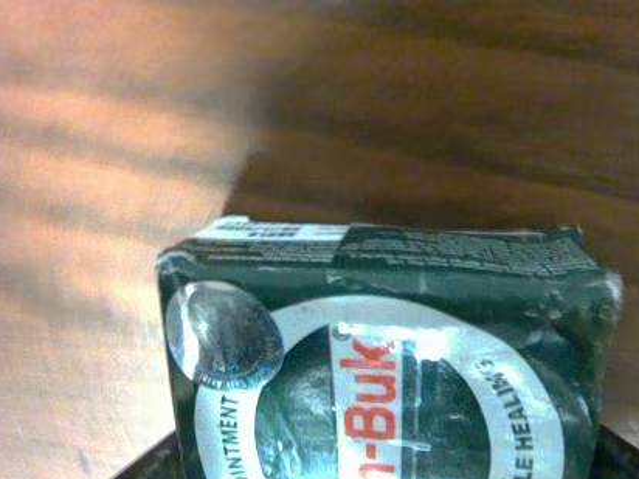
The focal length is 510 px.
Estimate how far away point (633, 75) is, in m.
0.075
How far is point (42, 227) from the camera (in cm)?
9.8
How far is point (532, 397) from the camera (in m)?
0.065
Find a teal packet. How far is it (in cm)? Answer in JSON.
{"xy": [386, 349], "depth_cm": 6.5}
